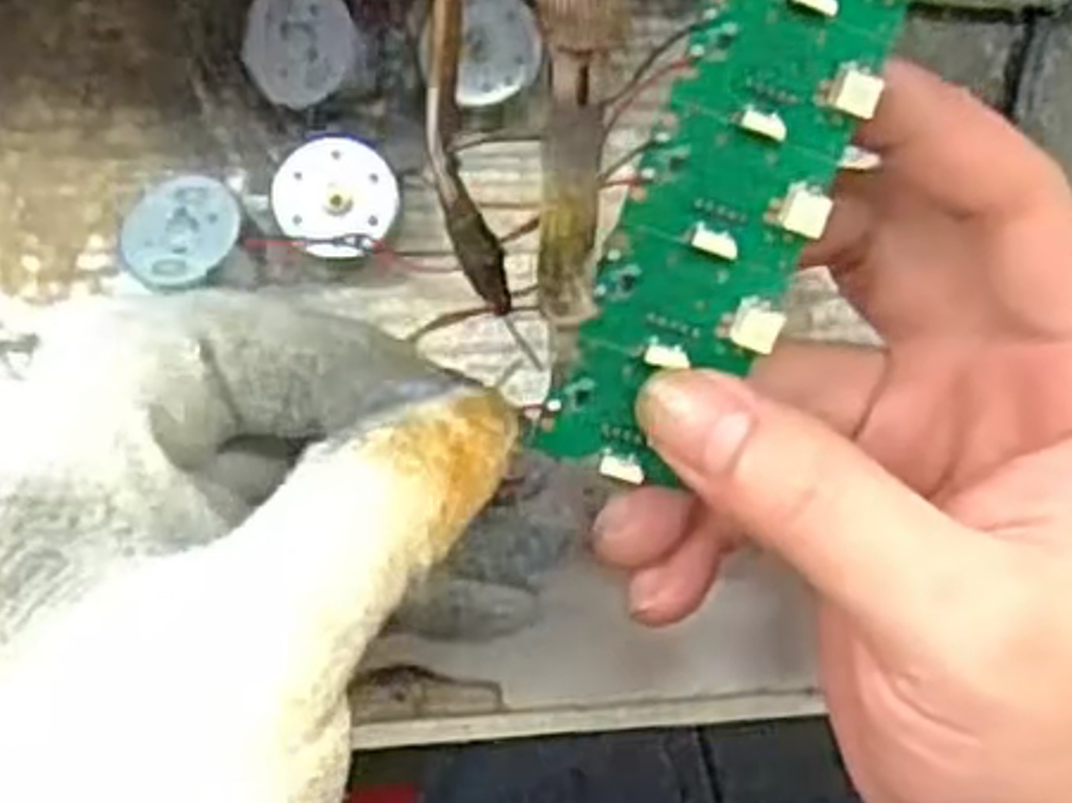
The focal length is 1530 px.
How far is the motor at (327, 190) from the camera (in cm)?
29.7
